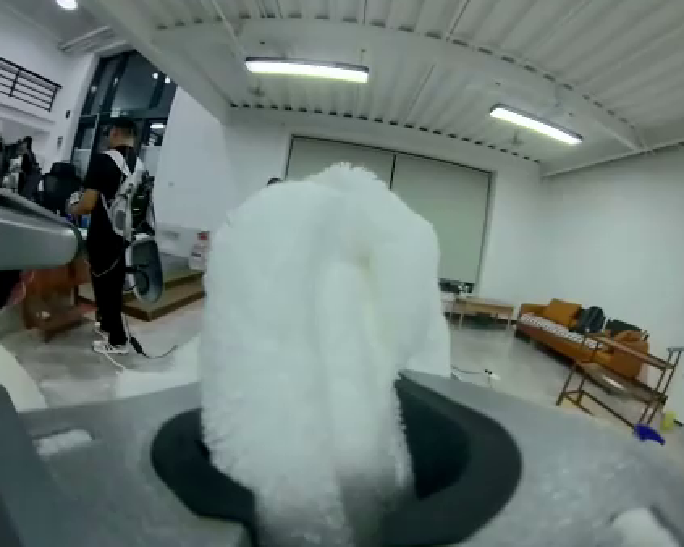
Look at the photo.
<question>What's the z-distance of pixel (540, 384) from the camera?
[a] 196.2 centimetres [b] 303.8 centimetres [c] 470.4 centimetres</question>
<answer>a</answer>
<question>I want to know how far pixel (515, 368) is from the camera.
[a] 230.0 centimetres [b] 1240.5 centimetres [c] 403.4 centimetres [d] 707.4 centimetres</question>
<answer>a</answer>
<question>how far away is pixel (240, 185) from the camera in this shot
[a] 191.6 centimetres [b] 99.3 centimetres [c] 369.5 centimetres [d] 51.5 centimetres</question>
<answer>c</answer>
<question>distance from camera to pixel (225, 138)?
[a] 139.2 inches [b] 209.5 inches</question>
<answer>a</answer>
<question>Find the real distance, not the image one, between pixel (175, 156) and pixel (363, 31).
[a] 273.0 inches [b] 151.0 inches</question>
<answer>b</answer>
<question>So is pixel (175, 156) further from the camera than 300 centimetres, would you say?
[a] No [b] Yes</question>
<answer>b</answer>
